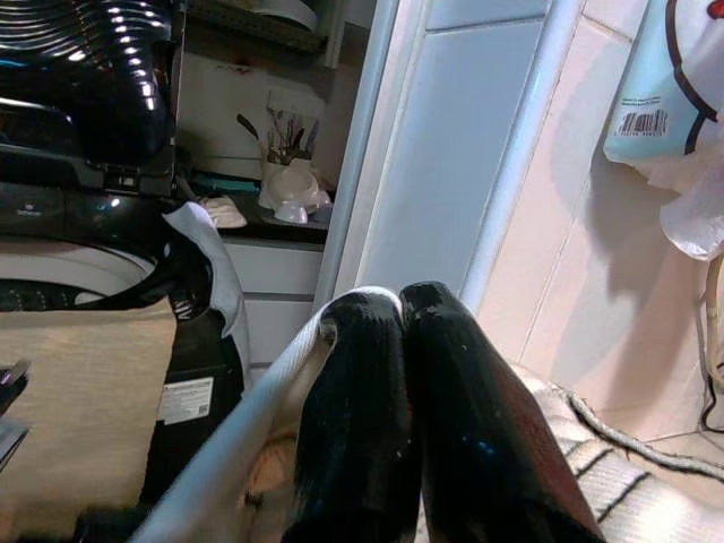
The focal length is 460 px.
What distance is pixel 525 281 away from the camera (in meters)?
0.31

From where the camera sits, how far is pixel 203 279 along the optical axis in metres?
0.49

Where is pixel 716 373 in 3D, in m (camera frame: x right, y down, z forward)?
(0.350, 0.107, 0.444)

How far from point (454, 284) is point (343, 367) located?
0.813 feet

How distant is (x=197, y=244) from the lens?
0.53 m

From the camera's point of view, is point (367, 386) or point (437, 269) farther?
point (437, 269)

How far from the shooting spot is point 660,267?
354 millimetres

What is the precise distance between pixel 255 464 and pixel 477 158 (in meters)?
0.25

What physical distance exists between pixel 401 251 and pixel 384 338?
11.50 inches

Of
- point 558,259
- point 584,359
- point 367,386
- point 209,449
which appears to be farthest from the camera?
point 584,359

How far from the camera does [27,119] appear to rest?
0.62 meters

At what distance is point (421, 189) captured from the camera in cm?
34.6

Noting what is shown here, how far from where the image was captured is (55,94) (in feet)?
2.02

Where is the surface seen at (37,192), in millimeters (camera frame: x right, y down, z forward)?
(-470, -105, 688)

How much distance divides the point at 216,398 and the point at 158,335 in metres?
0.10

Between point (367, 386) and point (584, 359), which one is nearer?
point (367, 386)

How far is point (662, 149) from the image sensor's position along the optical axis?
27.2 cm

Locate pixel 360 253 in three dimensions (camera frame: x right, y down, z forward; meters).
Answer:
(0.004, -0.009, 0.409)

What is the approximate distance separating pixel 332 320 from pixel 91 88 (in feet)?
2.27

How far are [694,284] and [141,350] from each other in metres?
0.49

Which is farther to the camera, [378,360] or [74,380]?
[74,380]

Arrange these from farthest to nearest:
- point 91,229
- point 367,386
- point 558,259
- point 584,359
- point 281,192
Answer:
point 281,192 > point 91,229 > point 584,359 > point 558,259 > point 367,386

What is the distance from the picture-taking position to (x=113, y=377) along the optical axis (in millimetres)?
429
